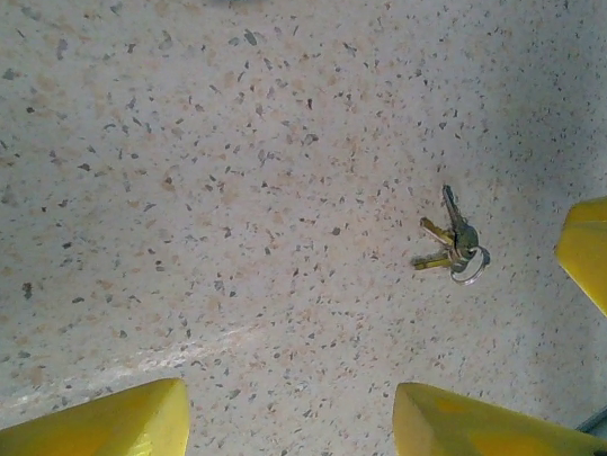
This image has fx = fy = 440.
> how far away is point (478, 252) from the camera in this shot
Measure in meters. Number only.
0.223
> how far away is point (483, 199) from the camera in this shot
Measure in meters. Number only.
0.221
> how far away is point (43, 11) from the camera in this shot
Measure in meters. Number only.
0.104
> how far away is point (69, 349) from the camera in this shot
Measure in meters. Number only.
0.119
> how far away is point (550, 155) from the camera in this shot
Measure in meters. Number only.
0.251
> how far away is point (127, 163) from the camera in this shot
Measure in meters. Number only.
0.121
